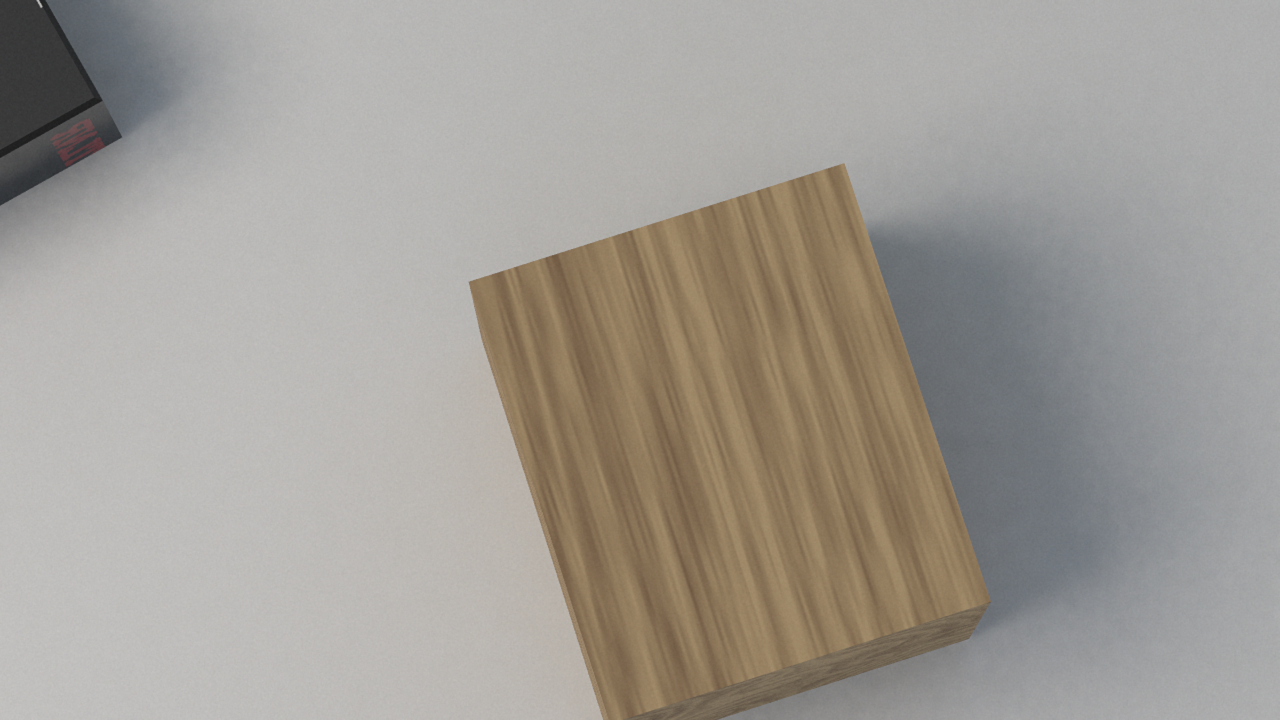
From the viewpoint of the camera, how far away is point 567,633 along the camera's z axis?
0.66m

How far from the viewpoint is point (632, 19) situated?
67.2 centimetres

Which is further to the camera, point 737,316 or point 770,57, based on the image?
point 770,57

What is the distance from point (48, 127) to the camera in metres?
0.65

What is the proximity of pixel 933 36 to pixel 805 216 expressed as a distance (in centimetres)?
6.0

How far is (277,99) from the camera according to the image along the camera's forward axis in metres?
0.67

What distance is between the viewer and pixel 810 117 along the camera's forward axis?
0.67 m

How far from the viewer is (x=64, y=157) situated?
66.2 centimetres

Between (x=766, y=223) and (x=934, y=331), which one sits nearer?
(x=766, y=223)

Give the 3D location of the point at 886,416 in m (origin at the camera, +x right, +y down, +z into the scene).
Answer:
(0.032, 0.007, 0.618)

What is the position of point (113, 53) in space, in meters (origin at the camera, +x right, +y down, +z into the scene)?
(-0.073, -0.043, 0.672)

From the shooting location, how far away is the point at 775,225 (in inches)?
24.48

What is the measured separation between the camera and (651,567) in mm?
615

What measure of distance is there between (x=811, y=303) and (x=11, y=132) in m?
0.11

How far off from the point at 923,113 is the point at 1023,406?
0.04 meters
